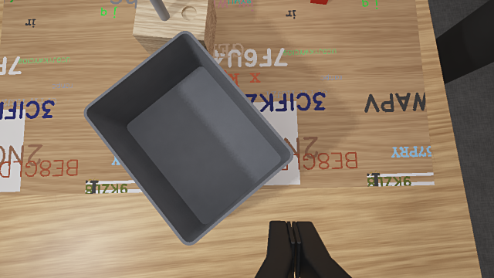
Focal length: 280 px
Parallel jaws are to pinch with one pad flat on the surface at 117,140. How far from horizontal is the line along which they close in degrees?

0

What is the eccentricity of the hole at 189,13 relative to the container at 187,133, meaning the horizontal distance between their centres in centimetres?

13.9

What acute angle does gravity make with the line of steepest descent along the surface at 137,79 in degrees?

0

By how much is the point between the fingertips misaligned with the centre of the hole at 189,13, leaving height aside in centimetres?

22.4

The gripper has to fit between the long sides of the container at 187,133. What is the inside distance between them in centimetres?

12.8

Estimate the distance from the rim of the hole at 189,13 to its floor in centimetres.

0.4

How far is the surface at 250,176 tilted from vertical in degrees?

90

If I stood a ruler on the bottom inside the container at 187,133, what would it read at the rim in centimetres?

8.8

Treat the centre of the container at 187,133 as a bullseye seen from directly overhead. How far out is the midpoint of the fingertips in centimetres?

10.5

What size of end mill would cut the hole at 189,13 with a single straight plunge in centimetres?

1.7

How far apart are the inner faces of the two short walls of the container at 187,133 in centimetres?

16.3

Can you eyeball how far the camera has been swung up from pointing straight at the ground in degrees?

7

